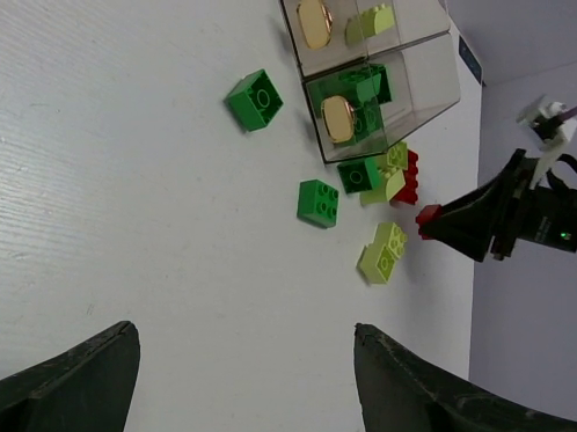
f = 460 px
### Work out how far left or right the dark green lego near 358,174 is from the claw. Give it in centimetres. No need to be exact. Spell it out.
ten centimetres right

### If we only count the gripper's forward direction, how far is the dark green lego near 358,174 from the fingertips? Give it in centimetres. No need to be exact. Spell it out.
twenty-nine centimetres

